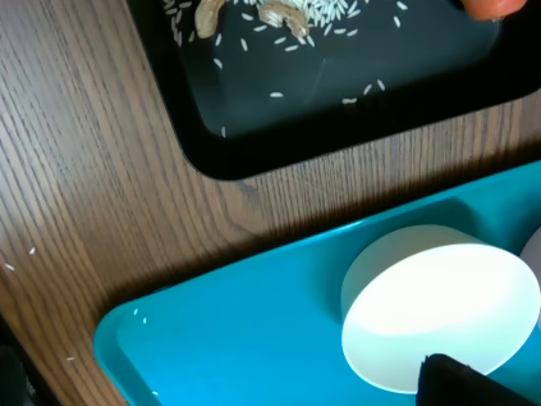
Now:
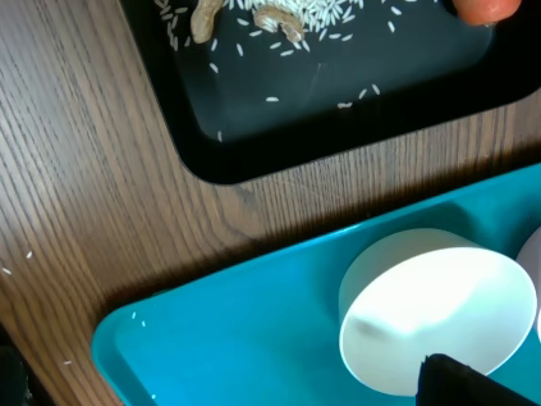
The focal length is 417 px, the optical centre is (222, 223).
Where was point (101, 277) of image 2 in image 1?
[104, 273]
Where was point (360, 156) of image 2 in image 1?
[364, 153]
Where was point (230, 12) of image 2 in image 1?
[235, 6]
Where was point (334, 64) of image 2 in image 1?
[339, 60]
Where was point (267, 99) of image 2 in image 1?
[272, 94]
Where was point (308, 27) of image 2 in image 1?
[313, 22]
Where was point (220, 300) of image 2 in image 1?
[223, 296]
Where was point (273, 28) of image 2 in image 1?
[277, 23]
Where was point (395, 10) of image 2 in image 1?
[401, 5]
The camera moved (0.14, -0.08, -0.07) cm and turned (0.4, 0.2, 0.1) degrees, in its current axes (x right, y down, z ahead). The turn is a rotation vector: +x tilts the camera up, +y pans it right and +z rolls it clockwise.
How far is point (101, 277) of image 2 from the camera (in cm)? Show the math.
Match in image 1: (104, 273)
Lens distortion: small
Corrected for the turn = (104, 273) rotated by (-0.4, -0.2, -0.1) degrees = (102, 276)
Shift in x = 102 - 101 = 1 px, too small to triangulate
Estimated depth ≈ 29.0 cm
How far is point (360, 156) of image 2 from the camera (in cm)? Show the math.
Match in image 1: (364, 153)
Lens distortion: small
Corrected for the turn = (364, 153) rotated by (-0.4, -0.2, -0.1) degrees = (362, 156)
Shift in x = 362 - 360 = 2 px, too small to triangulate
Estimated depth ≈ 25.4 cm
